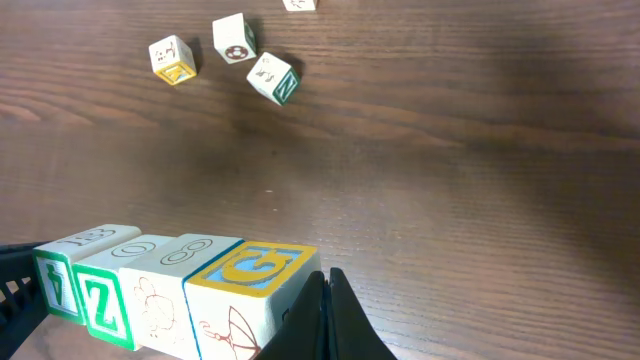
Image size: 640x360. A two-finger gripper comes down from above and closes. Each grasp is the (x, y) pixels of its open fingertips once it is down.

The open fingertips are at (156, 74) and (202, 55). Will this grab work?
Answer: Yes

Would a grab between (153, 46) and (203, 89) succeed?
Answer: Yes

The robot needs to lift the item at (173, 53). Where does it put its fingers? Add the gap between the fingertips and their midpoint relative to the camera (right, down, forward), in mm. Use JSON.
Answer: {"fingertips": [[170, 93], [197, 41]], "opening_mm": 59, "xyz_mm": [-134, -112, 326]}

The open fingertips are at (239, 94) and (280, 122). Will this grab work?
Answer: No

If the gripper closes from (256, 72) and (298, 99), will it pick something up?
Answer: Yes

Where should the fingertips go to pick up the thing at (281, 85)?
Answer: [[255, 113], [294, 55]]

